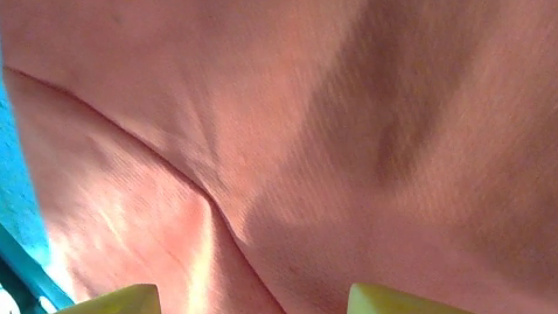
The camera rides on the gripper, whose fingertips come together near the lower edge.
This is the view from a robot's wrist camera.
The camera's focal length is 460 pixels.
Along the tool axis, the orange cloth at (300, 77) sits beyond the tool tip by 1.6 in.
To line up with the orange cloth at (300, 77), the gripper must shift right.
